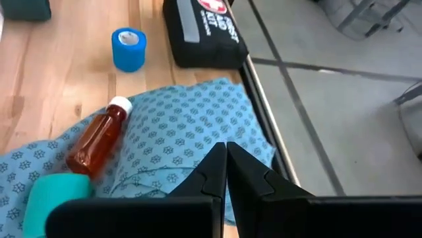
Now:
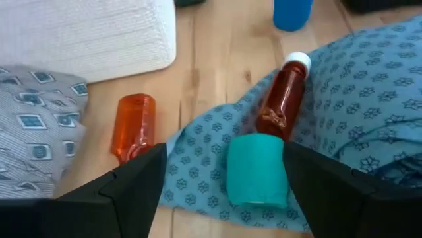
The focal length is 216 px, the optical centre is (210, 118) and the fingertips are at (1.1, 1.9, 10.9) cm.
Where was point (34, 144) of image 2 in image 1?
out of view
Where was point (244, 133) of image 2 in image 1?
[54, 170]
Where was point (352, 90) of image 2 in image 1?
[136, 141]
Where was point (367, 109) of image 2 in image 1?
[135, 159]
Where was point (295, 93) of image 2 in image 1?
[107, 135]
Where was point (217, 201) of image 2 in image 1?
[14, 237]
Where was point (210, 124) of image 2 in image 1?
[18, 162]
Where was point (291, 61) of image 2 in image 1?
[113, 105]
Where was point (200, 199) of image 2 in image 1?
out of view
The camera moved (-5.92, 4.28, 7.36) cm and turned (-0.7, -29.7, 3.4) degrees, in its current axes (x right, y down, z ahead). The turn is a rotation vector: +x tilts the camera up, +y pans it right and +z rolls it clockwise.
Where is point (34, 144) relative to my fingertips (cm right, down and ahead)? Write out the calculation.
Same point in image 1: out of view, so can't triangulate
Depth by eye ~ 18.9 cm
Right of the camera ~ -15.6 cm
Down from the camera ~ 2.4 cm
Offset = (right, down, depth) - fingertips = (-15.6, 2.4, 18.9) - (1.1, 1.9, 10.9) = (-16.7, 0.5, 8.0) cm
Between the fingers? no
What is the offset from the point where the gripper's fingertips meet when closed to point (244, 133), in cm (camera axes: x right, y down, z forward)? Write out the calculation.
Same point in image 1: (54, 170)
Lens distortion: small
Without the rotation = (54, 170) rotated by (0.7, 29.7, -3.4) degrees = (189, 162)
Parallax in x = 189 - 244 = -55 px
Pixels from centre = 189 - 210 = -21 px
Depth = (focal length * move right - pixels from centre * move ahead) / parallax = (216 * (-5.92) - (-21) * 7.36) / (-55) = (-1278.72 - (-154.56)) / (-55) = -1124.16 / (-55) = 20.4 cm
Right of the camera = (x - centre x) * depth / focal length = (244 - 210) * 20.4 / 216 = 3.2 cm
Down from the camera = (y - centre y) * depth / focal length = (133 - 118) * 20.4 / 216 = 1.4 cm
Offset = (right, down, depth) - fingertips = (3.2, 1.4, 20.4) - (1.1, 1.9, 10.9) = (2.1, -0.5, 9.5) cm
Between the fingers? no
